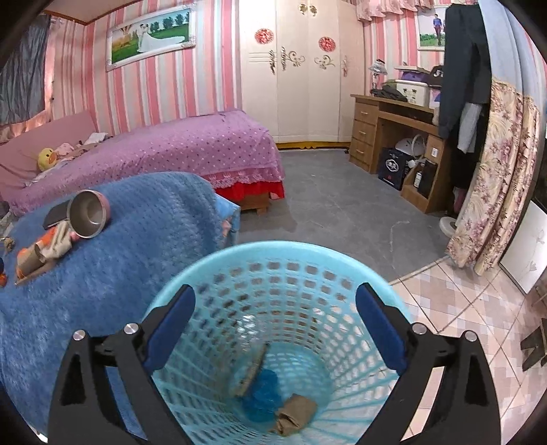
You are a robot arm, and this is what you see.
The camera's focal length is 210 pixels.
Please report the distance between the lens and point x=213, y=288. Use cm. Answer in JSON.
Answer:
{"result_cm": 23.3}
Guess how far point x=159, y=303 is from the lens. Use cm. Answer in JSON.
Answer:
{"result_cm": 17.1}
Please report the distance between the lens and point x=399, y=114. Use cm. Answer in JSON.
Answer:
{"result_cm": 133.7}
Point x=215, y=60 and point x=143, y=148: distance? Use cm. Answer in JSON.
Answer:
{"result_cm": 209.7}
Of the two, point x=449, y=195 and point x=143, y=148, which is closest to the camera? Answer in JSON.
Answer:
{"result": "point x=143, y=148"}
